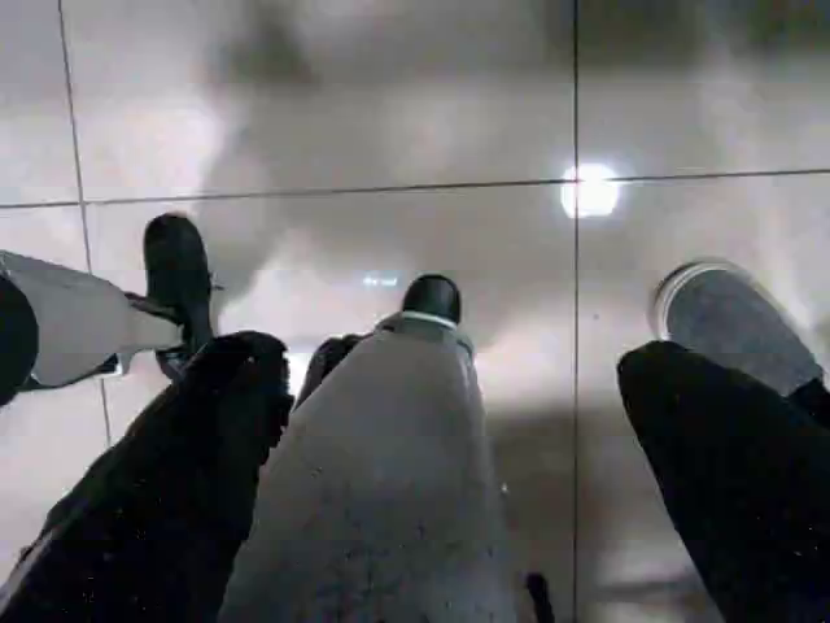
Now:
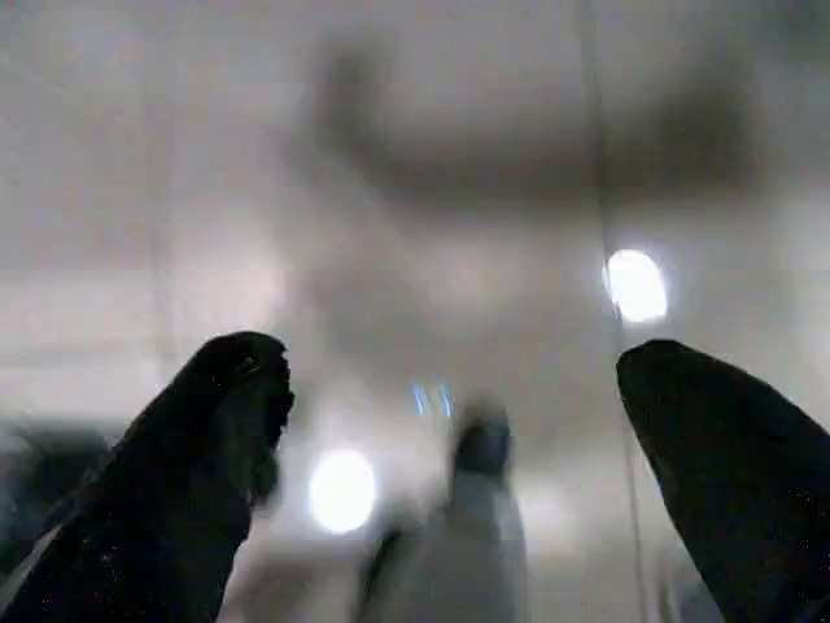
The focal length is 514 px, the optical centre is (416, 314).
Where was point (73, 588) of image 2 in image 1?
on the gripper
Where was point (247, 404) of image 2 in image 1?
on the gripper
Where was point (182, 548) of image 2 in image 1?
on the gripper
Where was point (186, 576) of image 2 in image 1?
on the gripper
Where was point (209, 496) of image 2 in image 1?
on the gripper
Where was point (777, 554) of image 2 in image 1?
on the gripper
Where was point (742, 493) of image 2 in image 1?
on the gripper
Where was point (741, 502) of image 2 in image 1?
on the gripper
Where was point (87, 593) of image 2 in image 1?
on the gripper
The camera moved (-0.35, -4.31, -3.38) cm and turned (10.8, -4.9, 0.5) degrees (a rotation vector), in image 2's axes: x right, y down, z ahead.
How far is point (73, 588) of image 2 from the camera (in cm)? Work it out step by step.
Match in image 1: it moves with the camera, so can't triangulate
Depth by eye ≈ 5.1 cm
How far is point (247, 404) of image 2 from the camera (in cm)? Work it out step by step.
Match in image 1: it moves with the camera, so can't triangulate
Depth by eye ≈ 7.9 cm
